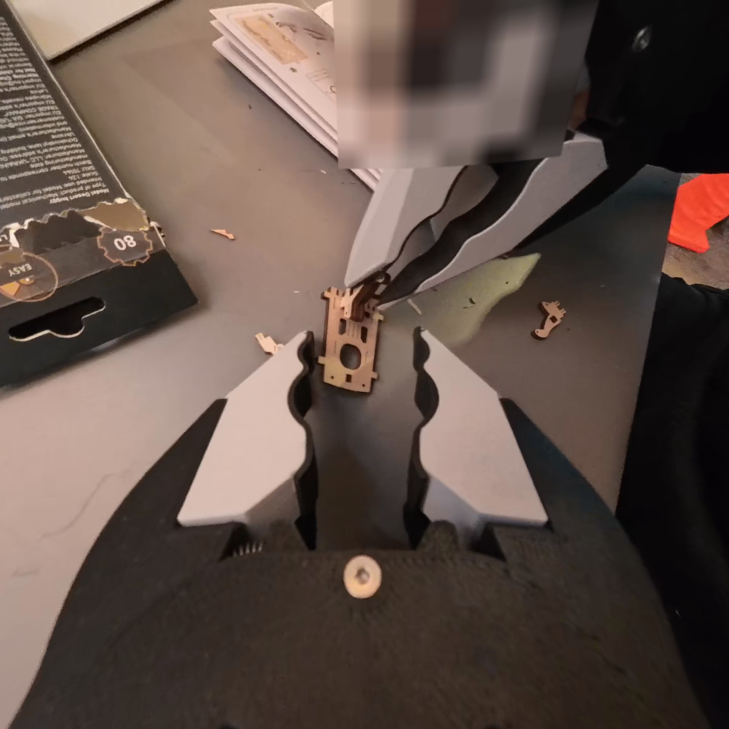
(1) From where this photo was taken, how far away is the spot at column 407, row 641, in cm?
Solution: Looks like 4 cm.
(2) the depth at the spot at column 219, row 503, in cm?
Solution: 6 cm or so.
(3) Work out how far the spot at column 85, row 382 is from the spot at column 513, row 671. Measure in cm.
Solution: I get 17 cm.
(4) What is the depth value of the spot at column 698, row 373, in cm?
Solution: Estimated at 19 cm.
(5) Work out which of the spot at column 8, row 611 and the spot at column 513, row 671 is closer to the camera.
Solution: Closer: the spot at column 513, row 671
